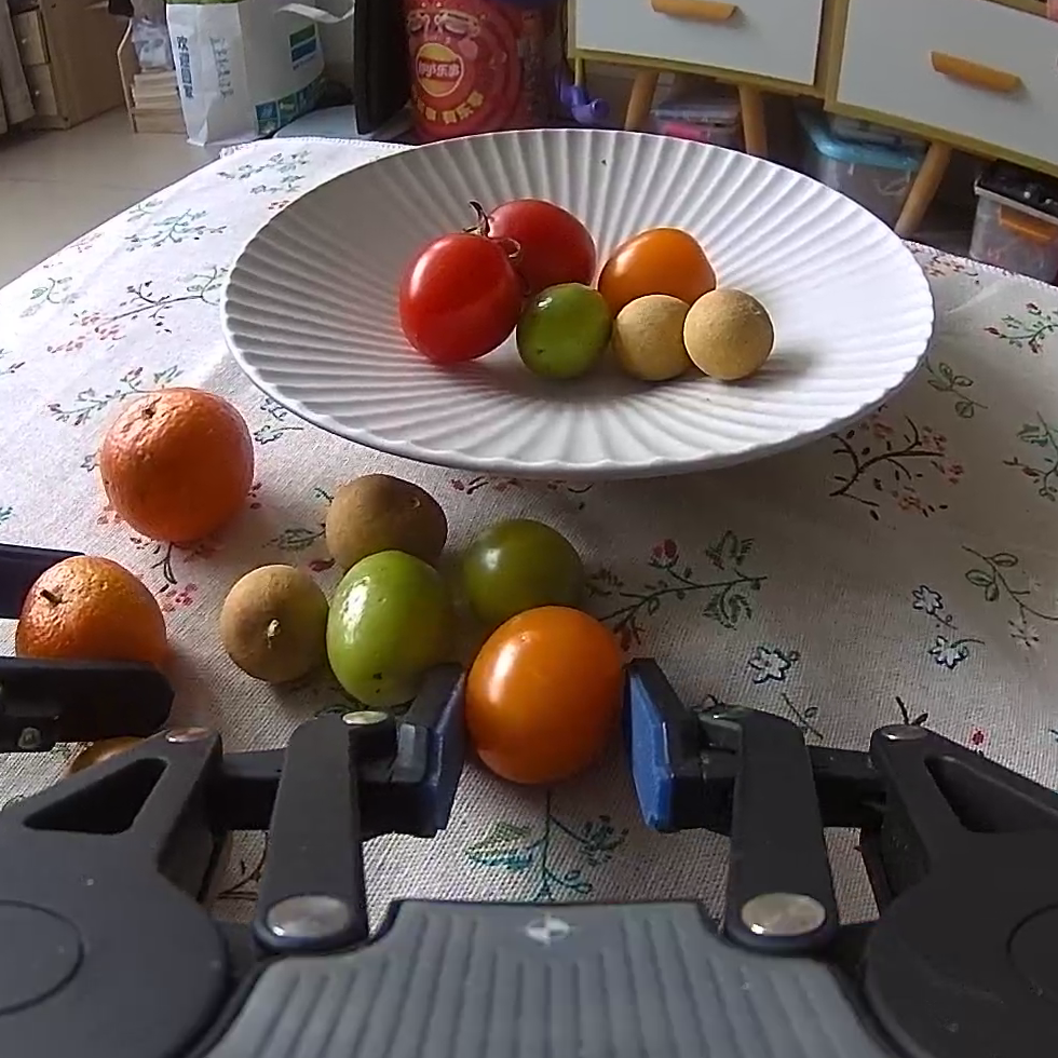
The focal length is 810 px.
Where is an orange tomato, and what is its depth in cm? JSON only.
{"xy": [543, 693], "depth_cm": 12.5}
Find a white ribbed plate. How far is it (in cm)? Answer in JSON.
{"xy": [854, 410], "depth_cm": 16.4}
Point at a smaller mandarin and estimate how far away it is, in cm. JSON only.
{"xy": [90, 612], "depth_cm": 14.5}
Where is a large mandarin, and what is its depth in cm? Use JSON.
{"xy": [176, 464], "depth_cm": 17.9}
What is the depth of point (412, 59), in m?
1.209
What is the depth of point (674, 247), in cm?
23.4
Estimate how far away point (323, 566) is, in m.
0.192
